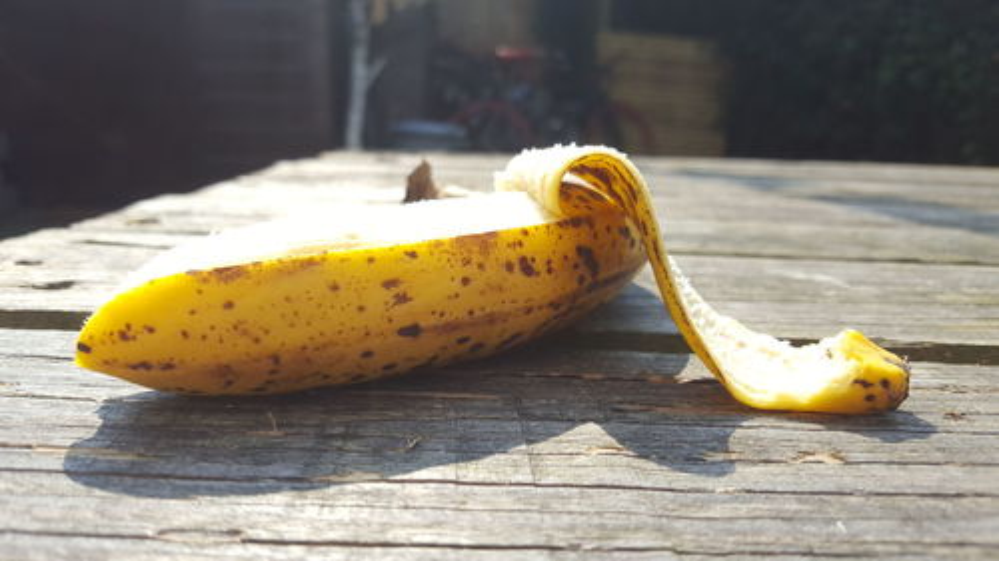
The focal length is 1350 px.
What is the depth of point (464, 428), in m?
0.35
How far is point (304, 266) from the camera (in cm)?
35.6
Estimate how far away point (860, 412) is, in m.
0.36
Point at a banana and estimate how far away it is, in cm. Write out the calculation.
Pixel: (448, 296)
Edge pixels: (100, 308), (904, 362)
Apparent size = √((904 - 100)² + (362 - 308)²) = 806 px
Actual size ≈ 22.0 cm
Depth = focal length × actual size / apparent size = 1350 × 22.0 / 806 = 36.8 cm
